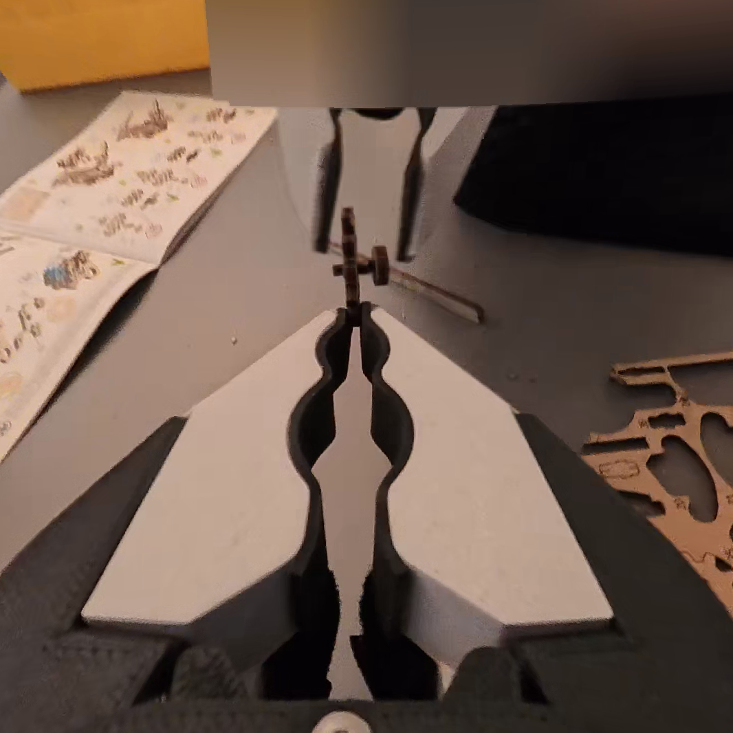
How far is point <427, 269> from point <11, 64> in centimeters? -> I get 39.2 cm.
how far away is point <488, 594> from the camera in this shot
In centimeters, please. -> 6.8 cm.
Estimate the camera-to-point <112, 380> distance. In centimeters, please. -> Maybe 25.8 cm.
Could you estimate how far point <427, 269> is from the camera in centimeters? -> About 26.8 cm.
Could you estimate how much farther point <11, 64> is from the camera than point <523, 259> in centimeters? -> 16.2 cm.
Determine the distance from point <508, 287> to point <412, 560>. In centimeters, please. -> About 20.2 cm apart.
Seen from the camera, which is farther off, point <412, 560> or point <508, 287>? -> The farther one is point <508, 287>.
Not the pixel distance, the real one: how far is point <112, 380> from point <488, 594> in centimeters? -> Somewhere around 23.4 cm.
